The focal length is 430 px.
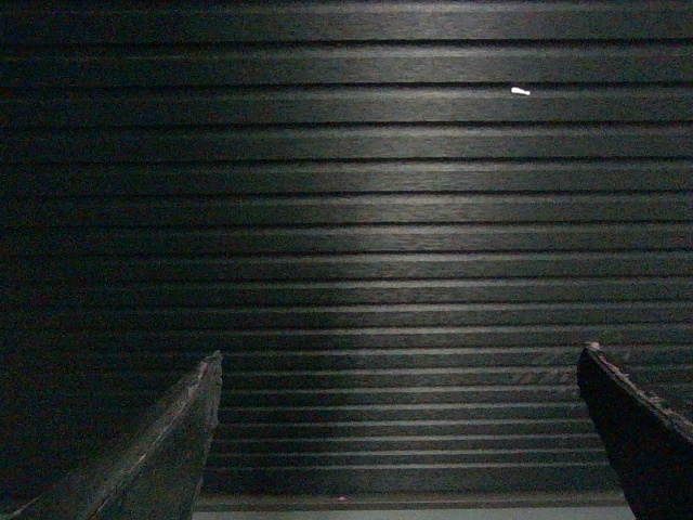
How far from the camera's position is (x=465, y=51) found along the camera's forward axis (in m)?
0.250

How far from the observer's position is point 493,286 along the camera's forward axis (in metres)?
0.330

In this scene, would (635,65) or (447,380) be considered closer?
(635,65)

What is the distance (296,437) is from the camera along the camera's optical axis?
15.80 inches

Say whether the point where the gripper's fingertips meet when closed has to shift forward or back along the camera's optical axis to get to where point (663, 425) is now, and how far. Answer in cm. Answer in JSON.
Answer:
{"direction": "back", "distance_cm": 2.7}

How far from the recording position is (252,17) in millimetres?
241

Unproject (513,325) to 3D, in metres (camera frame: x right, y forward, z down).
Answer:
(0.128, 0.348, 0.047)

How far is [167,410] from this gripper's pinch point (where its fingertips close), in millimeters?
49

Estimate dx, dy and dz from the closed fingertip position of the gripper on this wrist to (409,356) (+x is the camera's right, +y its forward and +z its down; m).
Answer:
(0.038, 0.264, 0.052)

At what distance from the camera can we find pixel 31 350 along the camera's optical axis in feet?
1.103

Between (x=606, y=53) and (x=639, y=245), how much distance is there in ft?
0.458

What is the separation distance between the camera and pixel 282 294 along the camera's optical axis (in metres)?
0.327

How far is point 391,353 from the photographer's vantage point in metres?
0.362

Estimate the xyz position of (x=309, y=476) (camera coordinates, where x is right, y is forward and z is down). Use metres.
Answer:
(-0.044, 0.420, 0.203)

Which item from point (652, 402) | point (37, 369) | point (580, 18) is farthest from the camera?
point (37, 369)

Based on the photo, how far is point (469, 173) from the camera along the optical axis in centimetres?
28.6

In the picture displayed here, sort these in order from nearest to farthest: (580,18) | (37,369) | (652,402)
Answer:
1. (652,402)
2. (580,18)
3. (37,369)

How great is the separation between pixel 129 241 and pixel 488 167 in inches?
9.94

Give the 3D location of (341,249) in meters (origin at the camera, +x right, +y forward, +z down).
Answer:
(-0.009, 0.316, -0.013)

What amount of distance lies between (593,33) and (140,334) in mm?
368

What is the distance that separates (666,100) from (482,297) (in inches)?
6.71

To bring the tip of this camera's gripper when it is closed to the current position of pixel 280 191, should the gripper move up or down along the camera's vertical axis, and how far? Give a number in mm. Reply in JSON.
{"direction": "up", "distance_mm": 74}

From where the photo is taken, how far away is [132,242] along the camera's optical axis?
30.6cm

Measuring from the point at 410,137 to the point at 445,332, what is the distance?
0.160 meters

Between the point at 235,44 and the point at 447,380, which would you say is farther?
the point at 447,380

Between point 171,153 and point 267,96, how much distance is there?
0.239ft

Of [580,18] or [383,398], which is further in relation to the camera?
[383,398]
